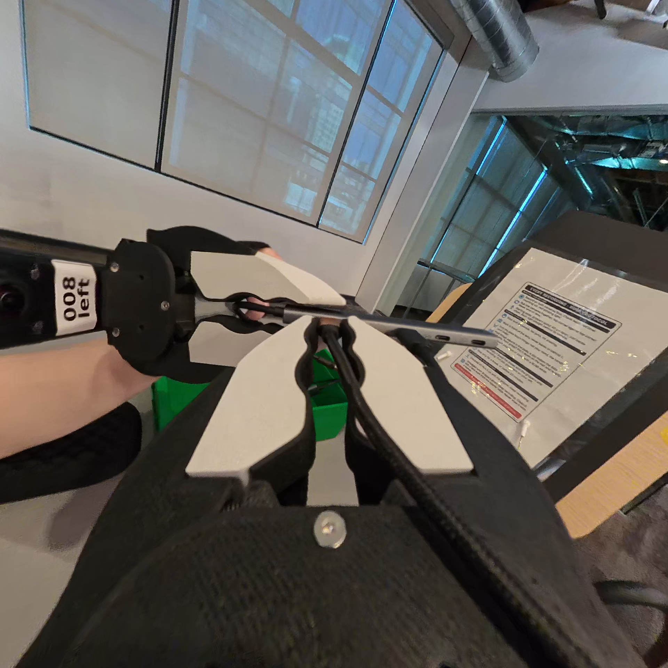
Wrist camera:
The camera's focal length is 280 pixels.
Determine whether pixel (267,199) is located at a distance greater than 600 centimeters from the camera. No
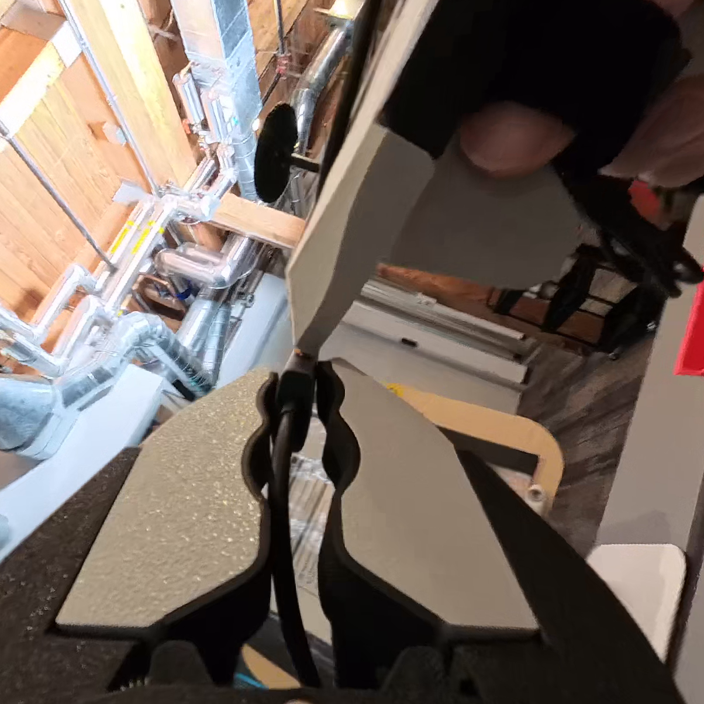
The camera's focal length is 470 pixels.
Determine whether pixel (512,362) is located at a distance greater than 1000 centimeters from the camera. No
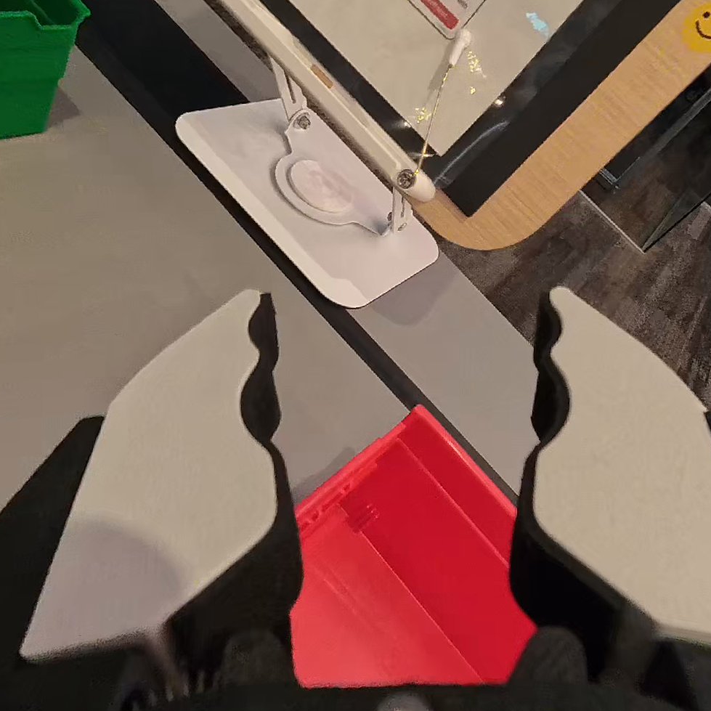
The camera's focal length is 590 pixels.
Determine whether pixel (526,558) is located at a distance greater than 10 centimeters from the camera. No
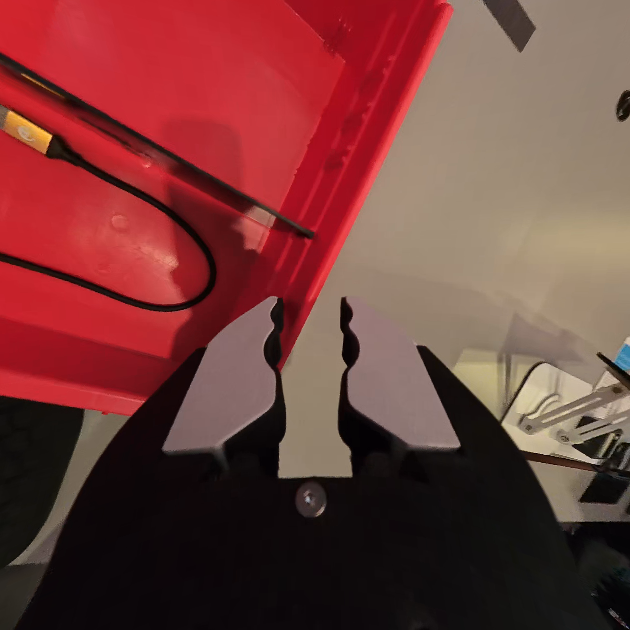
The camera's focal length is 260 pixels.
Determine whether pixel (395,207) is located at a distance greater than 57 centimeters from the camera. No
